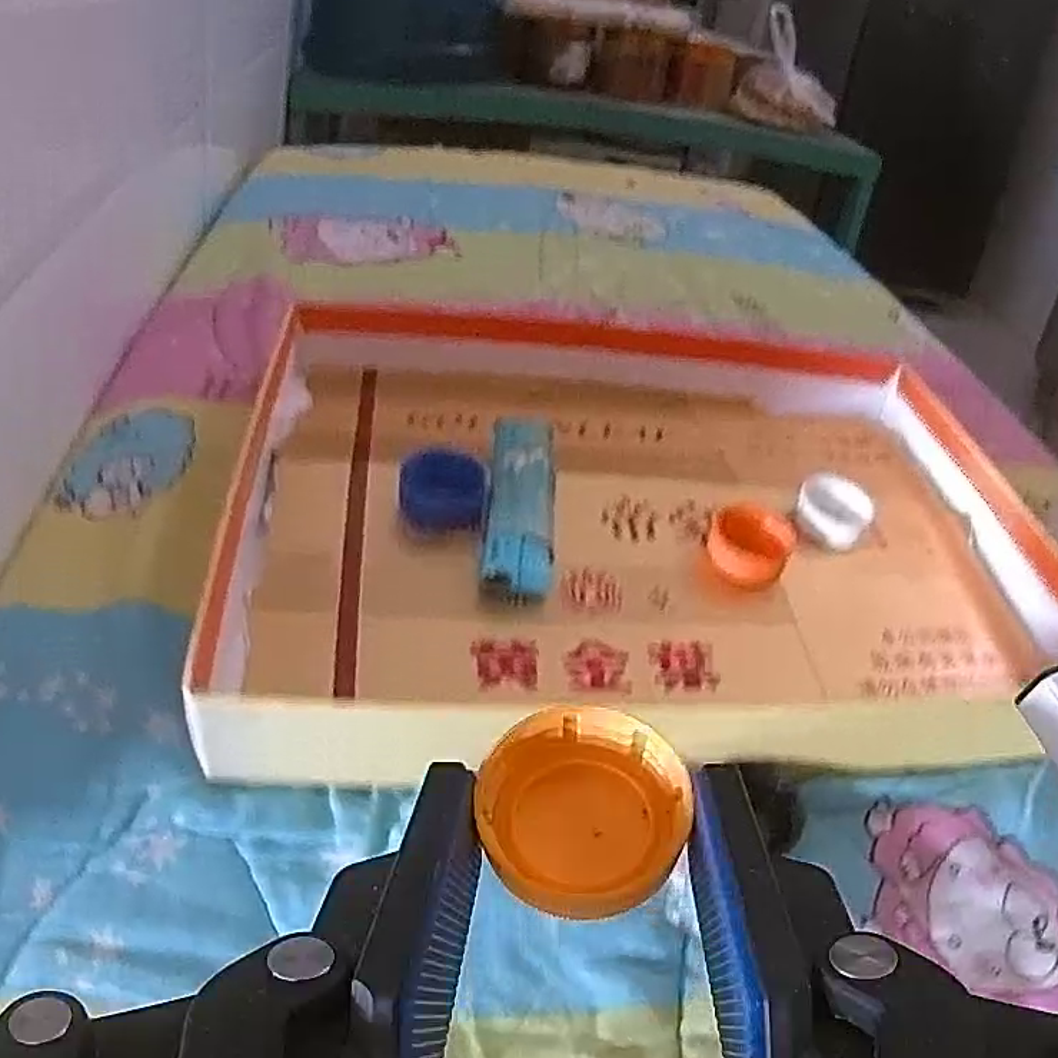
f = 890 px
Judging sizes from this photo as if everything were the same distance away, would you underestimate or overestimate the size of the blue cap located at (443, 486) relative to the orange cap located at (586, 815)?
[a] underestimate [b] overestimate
a

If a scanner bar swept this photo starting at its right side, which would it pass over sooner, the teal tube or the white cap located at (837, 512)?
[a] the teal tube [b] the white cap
b

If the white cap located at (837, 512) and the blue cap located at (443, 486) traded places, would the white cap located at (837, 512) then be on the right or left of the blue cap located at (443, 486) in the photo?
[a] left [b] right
a

